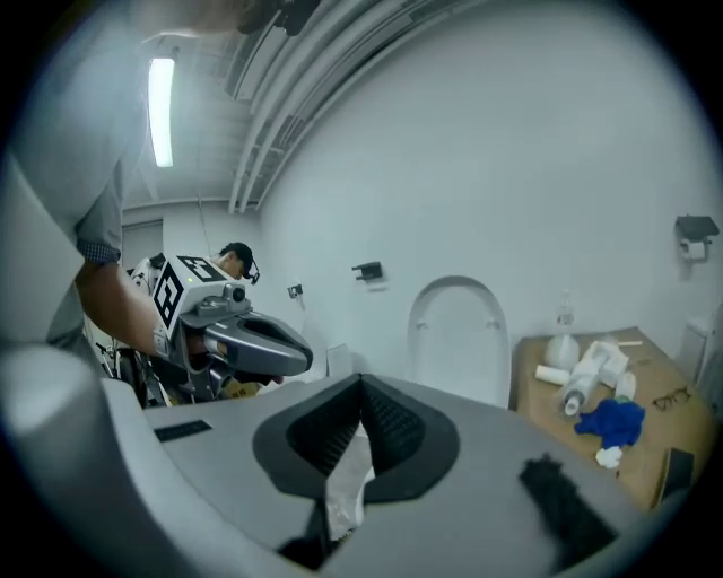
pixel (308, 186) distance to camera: 1.40 m
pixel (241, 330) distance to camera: 0.15 m
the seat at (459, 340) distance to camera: 0.55 m
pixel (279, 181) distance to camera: 1.80 m
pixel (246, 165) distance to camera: 1.55 m
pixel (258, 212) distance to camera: 2.47 m
